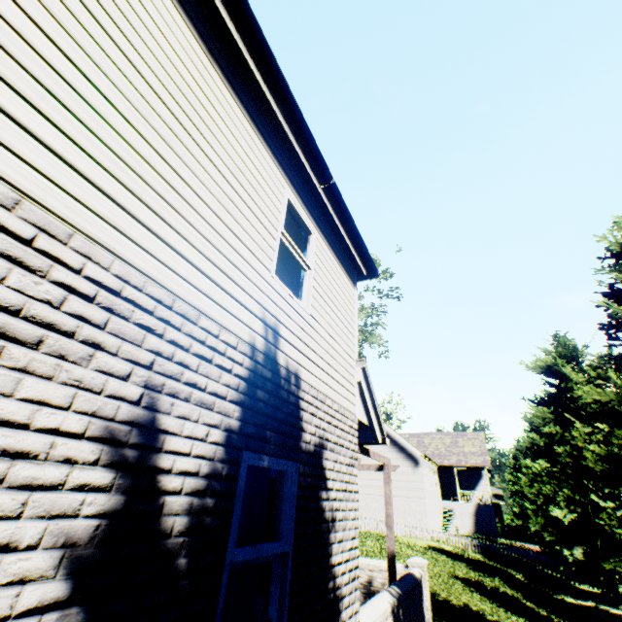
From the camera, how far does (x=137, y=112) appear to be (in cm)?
235

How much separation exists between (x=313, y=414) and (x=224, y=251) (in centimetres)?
237

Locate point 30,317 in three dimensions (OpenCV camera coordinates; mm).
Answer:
(-1388, 31, 1540)

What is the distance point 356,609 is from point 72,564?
4.27 metres

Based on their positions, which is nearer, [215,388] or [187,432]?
[187,432]

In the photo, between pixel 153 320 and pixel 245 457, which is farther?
pixel 245 457

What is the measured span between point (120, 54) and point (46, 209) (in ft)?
4.87

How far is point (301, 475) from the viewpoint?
3551mm

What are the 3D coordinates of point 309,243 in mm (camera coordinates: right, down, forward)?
(-24, -1125, 5180)

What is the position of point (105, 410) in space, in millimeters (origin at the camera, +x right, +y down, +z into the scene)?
(-1175, 570, 1778)

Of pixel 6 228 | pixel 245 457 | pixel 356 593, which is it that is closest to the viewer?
pixel 6 228

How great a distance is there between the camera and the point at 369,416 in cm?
602

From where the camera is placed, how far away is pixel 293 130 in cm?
446

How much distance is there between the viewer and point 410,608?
20.6ft

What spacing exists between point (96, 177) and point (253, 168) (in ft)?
6.91

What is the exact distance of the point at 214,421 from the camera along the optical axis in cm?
250

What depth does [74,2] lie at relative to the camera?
6.70ft

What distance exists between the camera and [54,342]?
1.61 m

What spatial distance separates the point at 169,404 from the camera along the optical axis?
216cm

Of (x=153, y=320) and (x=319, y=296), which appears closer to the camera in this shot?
(x=153, y=320)

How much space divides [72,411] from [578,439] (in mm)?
18593

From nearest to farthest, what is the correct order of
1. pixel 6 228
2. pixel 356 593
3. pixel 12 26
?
pixel 6 228 < pixel 12 26 < pixel 356 593

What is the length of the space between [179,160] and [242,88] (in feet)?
6.34
